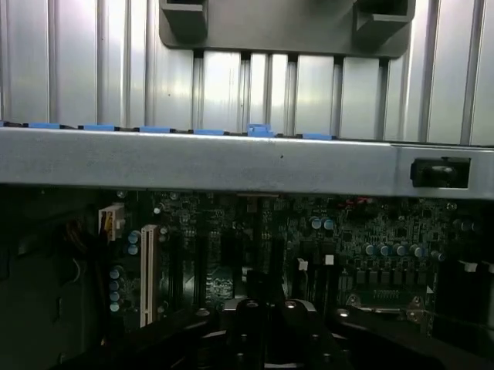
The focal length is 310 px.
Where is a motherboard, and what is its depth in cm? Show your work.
Position in the image: (369, 253)
Endpoints: (111, 260), (439, 263)
Span in pixels = sqrt((439 - 111)^2 + (263 - 260)^2) = 328 px
Physical span: about 27.3 cm
Depth = focal length * physical span / span in pixels = 310 * 27.3 / 328 = 25.8 cm
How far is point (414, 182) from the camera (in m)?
0.097
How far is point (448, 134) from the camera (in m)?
0.266
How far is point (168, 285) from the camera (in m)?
0.247
